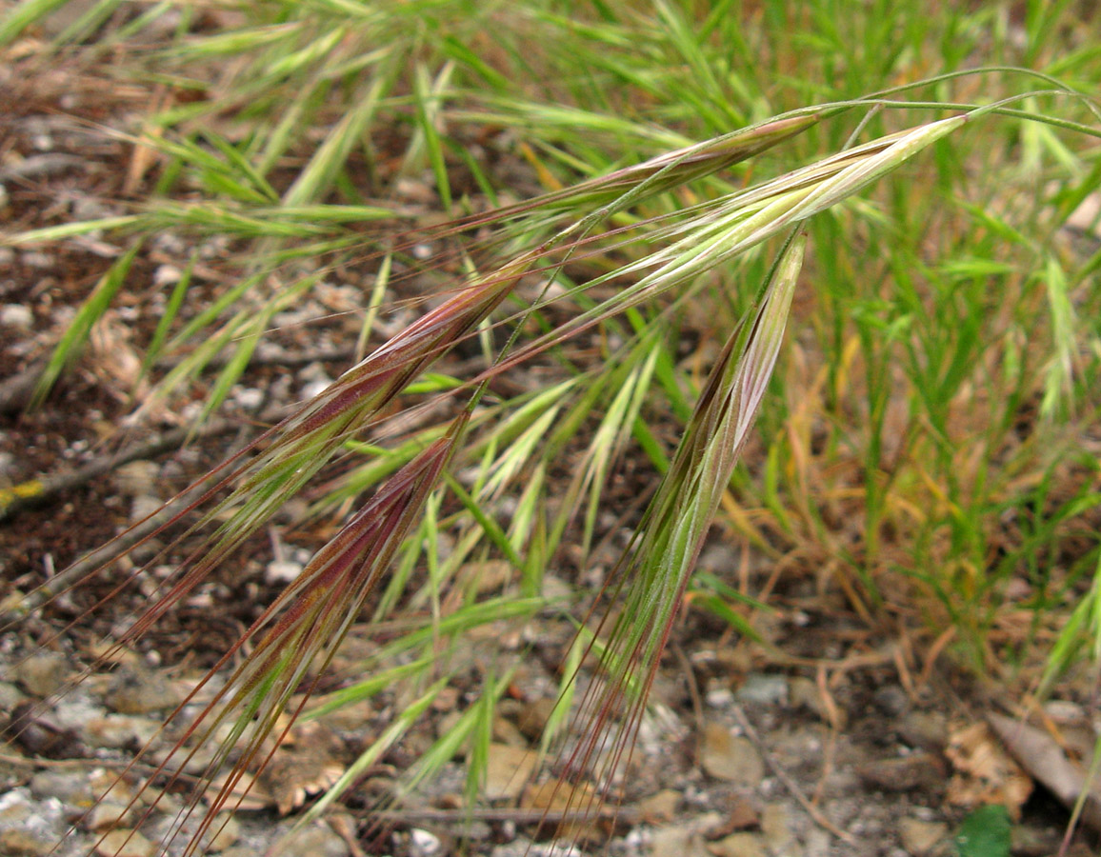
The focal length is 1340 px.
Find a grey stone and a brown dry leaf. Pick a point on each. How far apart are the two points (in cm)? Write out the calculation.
Grey stone: at (140, 692), depth: about 28.9 cm
Brown dry leaf: at (985, 771), depth: about 29.5 cm
Gap across the image: about 18.5 cm
Depth gap = 29.5 - 28.9 = 0.6 cm
Distance = sqrt(gap across the image^2 + depth gap^2) = sqrt(18.5^2 + 0.6^2) = 18.5 cm
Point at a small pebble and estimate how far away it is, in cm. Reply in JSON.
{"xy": [730, 757], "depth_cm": 30.1}
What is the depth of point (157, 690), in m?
0.291
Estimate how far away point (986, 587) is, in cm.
30.2
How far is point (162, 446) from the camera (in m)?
0.332
